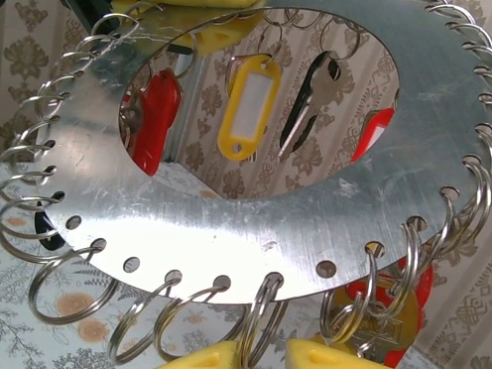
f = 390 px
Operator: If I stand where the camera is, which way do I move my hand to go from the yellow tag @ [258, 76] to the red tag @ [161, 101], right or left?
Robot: left
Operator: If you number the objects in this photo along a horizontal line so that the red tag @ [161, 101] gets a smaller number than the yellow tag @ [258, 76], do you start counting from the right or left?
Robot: left
